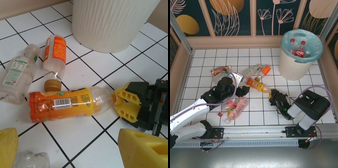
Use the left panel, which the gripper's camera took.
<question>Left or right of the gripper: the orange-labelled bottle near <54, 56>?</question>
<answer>left</answer>
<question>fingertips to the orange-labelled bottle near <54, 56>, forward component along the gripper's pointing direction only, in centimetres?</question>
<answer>~26.2 centimetres</answer>
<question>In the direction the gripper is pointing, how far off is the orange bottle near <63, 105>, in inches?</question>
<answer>~6.0 inches</answer>
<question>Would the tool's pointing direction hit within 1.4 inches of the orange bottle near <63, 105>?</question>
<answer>no</answer>
